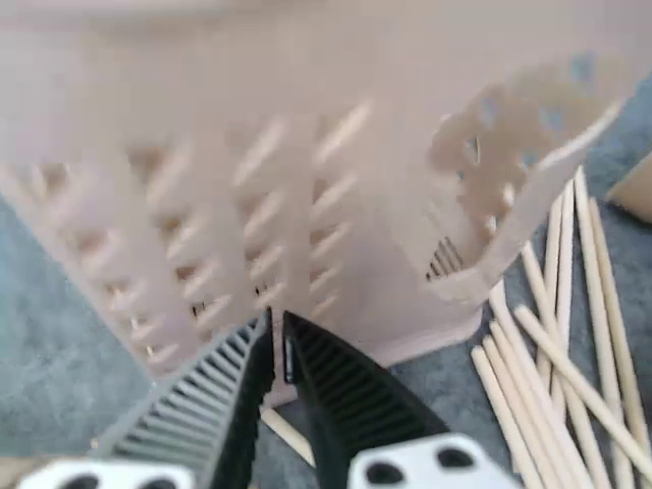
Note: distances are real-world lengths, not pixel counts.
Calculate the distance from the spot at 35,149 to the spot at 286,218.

The distance separating the spot at 35,149 and the spot at 286,218 is roughly 4.7 cm.

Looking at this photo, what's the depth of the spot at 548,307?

The range from the camera to the spot at 548,307 is 20.5 cm.

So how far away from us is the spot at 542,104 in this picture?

Seen from the camera, the spot at 542,104 lies at a depth of 13.4 cm.

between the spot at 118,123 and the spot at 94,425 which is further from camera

Depth comparison of the spot at 118,123 and the spot at 94,425: the farther is the spot at 94,425.

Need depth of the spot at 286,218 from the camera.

In camera coordinates, the spot at 286,218 has a depth of 9.9 cm.

